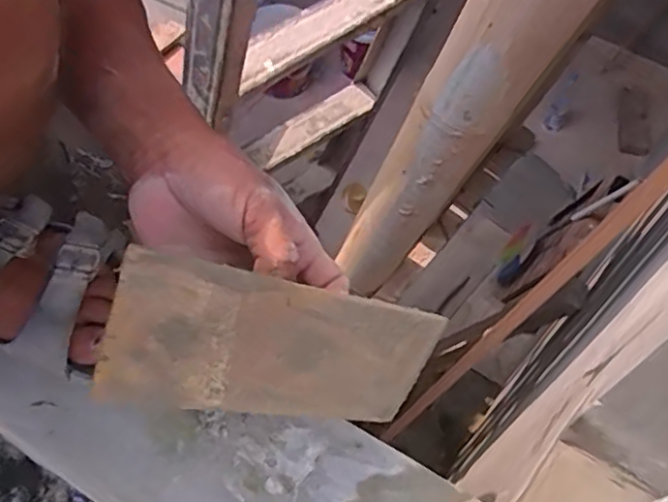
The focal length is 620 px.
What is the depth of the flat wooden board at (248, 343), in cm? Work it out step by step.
Endpoints: (107, 322), (413, 387)
True span ≈ 15.5 cm
Span in the image = √((413 - 107)² + (387 - 322)²) = 313 px
Distance = focal length · true span / span in the image = 620 · 15.5 / 313 = 30.7 cm
